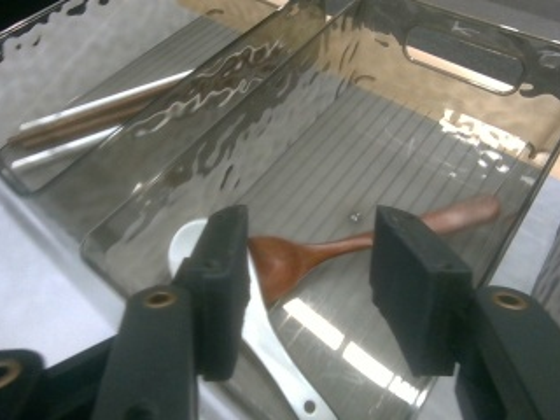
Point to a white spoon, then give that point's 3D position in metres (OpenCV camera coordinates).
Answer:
(272, 349), at (-0.004, 0.073, 0.199)

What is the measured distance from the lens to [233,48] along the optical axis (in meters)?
0.247

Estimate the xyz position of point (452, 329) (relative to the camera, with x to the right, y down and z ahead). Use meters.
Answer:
(0.034, 0.024, 0.075)

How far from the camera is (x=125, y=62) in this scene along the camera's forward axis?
0.359 metres

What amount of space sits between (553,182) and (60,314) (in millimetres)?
338

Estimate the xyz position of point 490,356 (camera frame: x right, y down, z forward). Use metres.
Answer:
(0.034, 0.024, 0.061)

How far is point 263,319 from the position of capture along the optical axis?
0.671 ft

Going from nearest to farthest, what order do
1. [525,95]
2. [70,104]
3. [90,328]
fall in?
1. [90,328]
2. [525,95]
3. [70,104]

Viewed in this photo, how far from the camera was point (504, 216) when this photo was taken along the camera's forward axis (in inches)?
9.70

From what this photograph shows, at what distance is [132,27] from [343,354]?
0.329m

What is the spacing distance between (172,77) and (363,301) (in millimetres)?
251

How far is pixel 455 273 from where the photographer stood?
72 millimetres

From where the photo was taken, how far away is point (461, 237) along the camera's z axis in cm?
24.2

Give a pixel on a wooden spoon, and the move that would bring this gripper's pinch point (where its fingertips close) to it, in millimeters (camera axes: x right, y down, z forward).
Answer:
(324, 251), offset (19, 18, 118)

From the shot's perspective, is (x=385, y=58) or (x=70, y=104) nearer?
(x=385, y=58)

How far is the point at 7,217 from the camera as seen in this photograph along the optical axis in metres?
0.279

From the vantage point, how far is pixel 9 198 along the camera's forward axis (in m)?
0.288

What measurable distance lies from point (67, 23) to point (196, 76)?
0.149 m

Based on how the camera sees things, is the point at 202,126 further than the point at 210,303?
Yes
